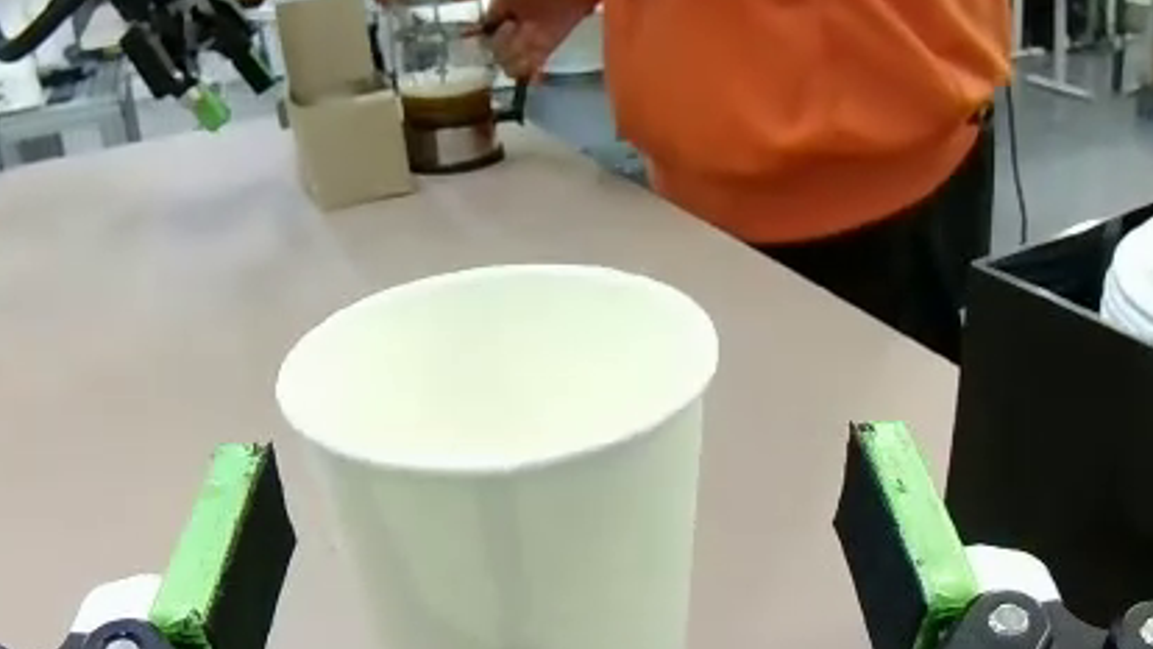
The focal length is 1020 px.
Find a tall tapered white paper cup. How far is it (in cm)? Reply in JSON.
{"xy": [505, 486], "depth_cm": 16.5}
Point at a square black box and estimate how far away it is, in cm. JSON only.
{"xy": [1118, 427], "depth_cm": 22.0}
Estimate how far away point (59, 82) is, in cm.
257.8
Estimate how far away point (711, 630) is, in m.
0.335
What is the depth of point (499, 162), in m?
0.927
